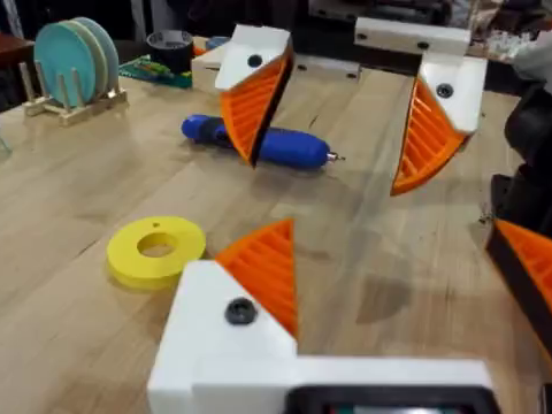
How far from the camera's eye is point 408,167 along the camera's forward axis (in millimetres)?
261

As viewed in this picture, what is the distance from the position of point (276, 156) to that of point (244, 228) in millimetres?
136

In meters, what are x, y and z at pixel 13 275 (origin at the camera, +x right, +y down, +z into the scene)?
(-0.232, 0.061, 0.380)

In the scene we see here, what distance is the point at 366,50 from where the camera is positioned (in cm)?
29.8

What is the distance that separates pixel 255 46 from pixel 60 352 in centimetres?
26.7

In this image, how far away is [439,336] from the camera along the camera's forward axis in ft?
1.138

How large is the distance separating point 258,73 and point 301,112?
1.426 ft

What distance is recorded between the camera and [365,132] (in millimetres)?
667

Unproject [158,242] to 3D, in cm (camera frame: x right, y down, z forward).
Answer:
(-11.5, 3.5, 41.7)

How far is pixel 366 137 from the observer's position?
651mm

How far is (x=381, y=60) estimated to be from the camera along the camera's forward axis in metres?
0.301

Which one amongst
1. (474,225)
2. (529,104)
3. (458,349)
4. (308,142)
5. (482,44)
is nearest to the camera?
(458,349)

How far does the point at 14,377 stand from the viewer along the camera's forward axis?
0.990 feet

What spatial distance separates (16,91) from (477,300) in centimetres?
257.4

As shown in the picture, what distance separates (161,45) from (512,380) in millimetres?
761

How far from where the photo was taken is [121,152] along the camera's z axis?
569 millimetres

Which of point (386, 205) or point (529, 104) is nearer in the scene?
point (529, 104)

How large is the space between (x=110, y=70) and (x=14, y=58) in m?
0.771

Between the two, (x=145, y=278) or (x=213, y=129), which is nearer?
(x=145, y=278)

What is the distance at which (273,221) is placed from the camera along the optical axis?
46.3 centimetres

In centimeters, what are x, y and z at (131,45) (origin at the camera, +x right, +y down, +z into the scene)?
(-78.4, -88.1, 233.2)

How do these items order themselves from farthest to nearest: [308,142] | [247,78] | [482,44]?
1. [482,44]
2. [308,142]
3. [247,78]

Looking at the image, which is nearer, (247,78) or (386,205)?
(247,78)
